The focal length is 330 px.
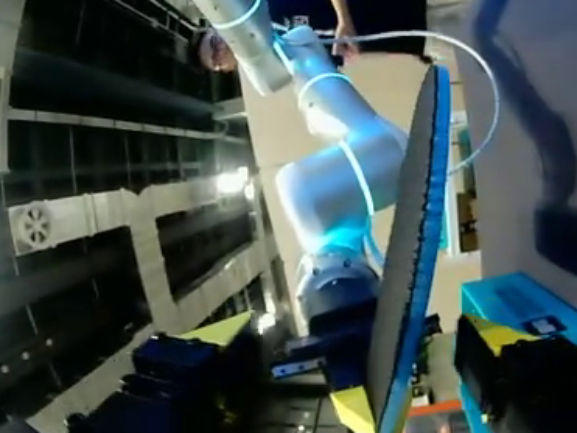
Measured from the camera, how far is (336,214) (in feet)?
1.248

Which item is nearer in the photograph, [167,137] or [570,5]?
[570,5]

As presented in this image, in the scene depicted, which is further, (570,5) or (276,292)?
(276,292)

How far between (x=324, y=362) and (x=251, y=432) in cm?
845.8

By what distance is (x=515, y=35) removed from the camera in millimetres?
413

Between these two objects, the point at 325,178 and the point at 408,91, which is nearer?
the point at 325,178

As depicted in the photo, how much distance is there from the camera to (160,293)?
18.989ft

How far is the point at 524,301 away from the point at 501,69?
1.502 ft

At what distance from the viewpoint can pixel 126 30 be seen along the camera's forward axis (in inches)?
190.37

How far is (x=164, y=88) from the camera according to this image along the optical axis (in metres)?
5.787

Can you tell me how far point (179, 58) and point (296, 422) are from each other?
27.616ft

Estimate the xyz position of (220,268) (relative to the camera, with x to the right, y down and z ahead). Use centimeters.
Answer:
(-155.0, 115.6, 719.9)

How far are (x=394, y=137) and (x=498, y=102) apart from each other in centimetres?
36.2

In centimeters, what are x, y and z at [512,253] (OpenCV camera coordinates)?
(47.9, 8.9, 59.2)

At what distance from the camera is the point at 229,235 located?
302.25 inches

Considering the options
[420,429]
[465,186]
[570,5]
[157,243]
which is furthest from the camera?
[157,243]

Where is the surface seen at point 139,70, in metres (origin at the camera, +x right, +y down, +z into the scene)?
(-2.907, -2.558, 5.249)

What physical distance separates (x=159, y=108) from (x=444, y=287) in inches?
223.96

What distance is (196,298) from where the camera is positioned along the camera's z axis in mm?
6564

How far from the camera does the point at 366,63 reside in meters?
1.910

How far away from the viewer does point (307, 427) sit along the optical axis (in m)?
6.585

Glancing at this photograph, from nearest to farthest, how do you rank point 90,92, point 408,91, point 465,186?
1. point 465,186
2. point 408,91
3. point 90,92

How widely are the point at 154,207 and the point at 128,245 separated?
2.812 feet
